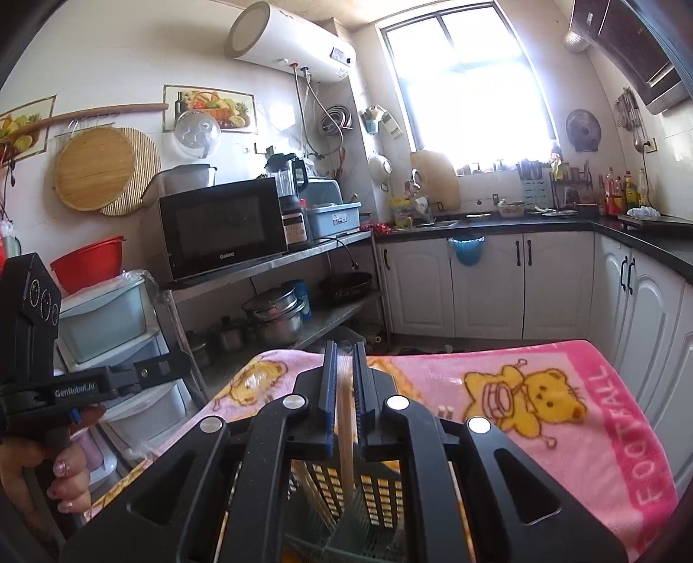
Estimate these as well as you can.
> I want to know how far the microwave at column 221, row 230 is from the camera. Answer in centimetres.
73.6cm
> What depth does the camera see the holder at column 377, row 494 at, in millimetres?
171mm
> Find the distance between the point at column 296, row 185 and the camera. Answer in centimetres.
109.8cm
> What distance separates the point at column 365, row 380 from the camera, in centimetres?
9.0cm
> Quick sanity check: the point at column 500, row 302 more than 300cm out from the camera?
no
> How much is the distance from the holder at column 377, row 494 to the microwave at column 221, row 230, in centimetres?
77.2cm
